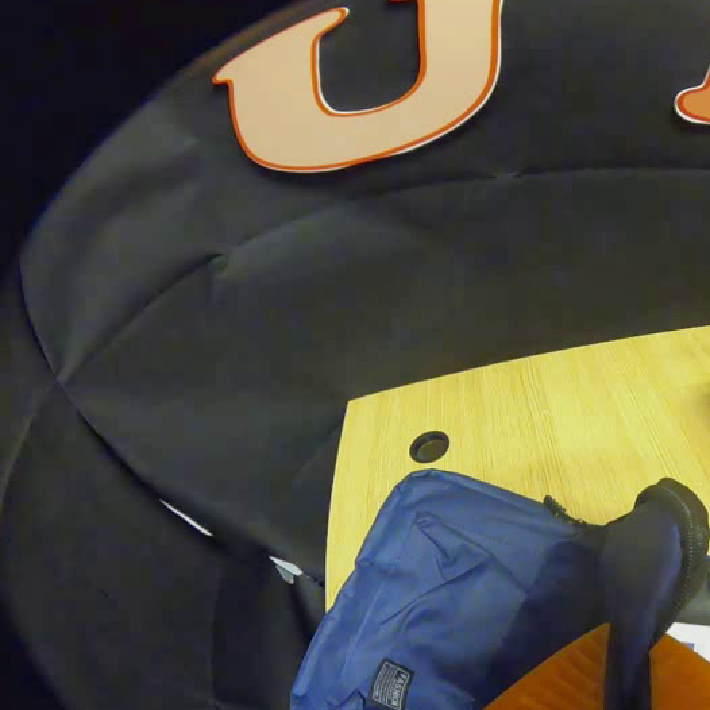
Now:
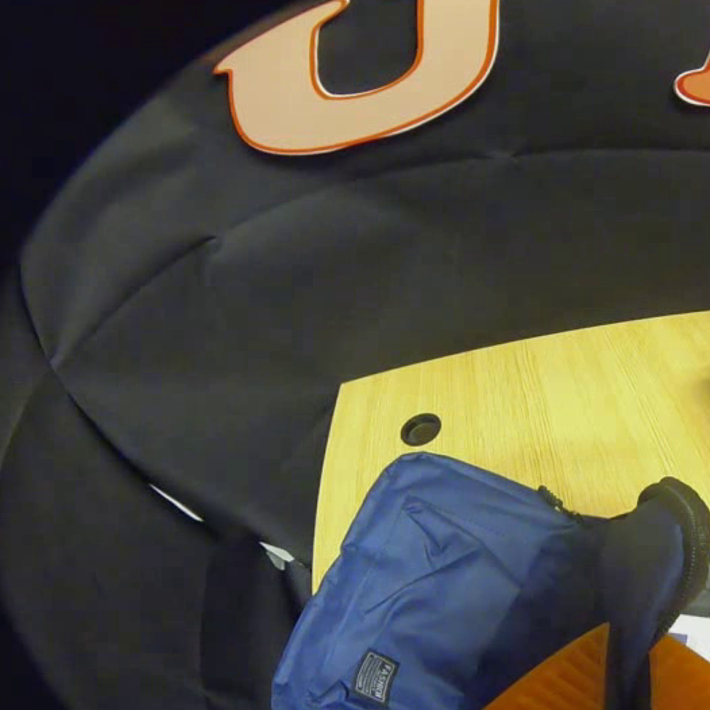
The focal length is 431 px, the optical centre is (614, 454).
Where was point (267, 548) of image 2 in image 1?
[277, 562]
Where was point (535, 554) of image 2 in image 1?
[542, 562]
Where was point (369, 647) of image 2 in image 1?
[384, 657]
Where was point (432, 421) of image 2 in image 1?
[440, 439]
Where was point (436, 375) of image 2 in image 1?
[443, 393]
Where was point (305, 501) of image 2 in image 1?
[315, 516]
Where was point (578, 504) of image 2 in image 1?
[583, 513]
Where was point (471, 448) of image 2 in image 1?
[479, 464]
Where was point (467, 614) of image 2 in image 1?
[480, 625]
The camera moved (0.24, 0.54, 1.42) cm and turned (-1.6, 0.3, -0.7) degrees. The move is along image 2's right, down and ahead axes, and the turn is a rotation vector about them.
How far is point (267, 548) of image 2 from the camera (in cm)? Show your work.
Same point in image 1: (277, 562)
Lens distortion: too large to triangulate
Depth by eye: about 57.4 cm
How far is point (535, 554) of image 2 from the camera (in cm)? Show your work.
Same point in image 1: (542, 562)
Lens distortion: too large to triangulate
Depth by eye: about 34.7 cm
